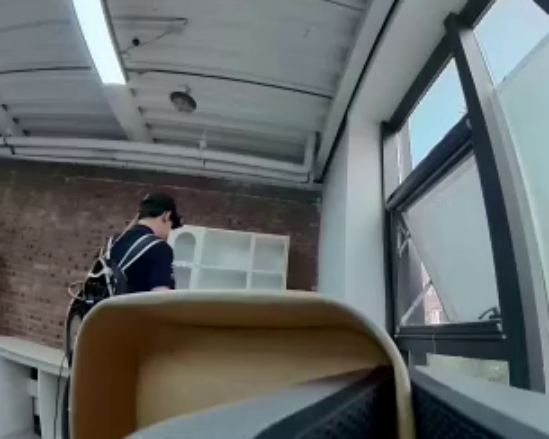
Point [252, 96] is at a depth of 2.342 m.
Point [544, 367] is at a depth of 0.395 m.
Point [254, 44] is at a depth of 1.855 m.
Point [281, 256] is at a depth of 2.428 m.
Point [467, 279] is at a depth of 0.980 m.
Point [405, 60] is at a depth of 1.384 m.
